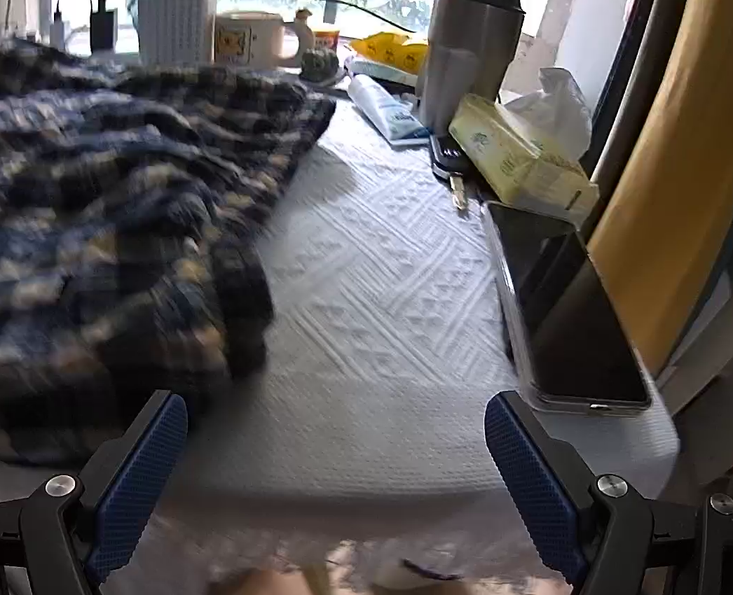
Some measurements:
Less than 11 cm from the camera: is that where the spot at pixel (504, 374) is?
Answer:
no
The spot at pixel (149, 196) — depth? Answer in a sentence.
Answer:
In camera coordinates, the spot at pixel (149, 196) has a depth of 19.3 cm.
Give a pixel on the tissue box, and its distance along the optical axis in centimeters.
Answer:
(522, 159), 27.8 cm
